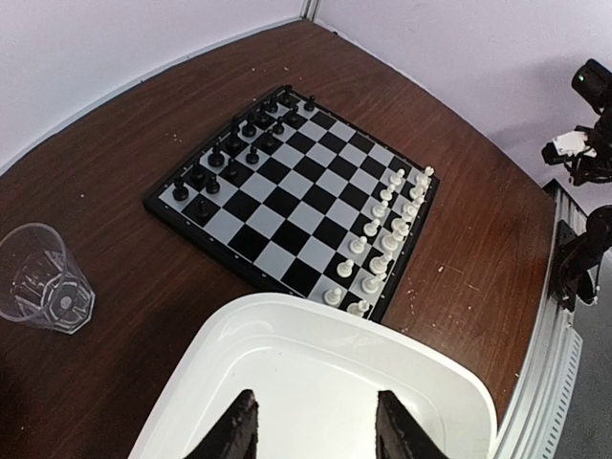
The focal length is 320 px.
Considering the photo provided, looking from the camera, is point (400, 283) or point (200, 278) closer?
point (200, 278)

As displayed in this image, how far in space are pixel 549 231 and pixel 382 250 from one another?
0.39 m

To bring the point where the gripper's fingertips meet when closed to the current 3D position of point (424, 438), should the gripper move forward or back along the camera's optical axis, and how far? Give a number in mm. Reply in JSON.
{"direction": "back", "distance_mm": 29}

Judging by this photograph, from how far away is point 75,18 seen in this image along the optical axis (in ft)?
0.87

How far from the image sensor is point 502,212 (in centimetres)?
47.7

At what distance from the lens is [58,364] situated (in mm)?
226

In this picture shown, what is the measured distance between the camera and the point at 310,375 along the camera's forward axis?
28.6 cm

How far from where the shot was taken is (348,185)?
390 mm

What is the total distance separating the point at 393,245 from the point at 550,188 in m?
0.52

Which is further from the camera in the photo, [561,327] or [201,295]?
[561,327]

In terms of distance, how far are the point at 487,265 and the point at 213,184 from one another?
377mm

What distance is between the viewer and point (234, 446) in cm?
6.5

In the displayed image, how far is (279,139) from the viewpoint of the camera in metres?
0.40

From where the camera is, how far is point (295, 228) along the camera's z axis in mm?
343

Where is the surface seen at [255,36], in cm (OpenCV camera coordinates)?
(-11.6, -39.9, 54.3)

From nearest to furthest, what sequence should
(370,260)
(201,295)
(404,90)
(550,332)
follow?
(201,295) → (370,260) → (550,332) → (404,90)

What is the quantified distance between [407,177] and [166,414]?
393mm

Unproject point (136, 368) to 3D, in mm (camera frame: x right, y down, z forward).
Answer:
(-165, 120, 250)

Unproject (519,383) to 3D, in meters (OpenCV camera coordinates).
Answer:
(0.272, 0.191, 0.337)

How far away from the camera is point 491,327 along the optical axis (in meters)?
0.37

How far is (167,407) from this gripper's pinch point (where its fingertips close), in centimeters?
14.6

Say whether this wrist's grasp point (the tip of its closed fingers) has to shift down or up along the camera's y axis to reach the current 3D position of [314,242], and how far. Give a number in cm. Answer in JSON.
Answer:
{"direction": "up", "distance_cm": 5.0}

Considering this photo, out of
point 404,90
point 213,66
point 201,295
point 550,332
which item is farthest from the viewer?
point 404,90

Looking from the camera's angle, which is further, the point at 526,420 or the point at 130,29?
the point at 130,29

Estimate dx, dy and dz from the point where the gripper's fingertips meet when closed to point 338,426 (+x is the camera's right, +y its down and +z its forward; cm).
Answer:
(2.2, 12.5, 17.6)

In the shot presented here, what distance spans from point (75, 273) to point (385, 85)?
57.9 centimetres
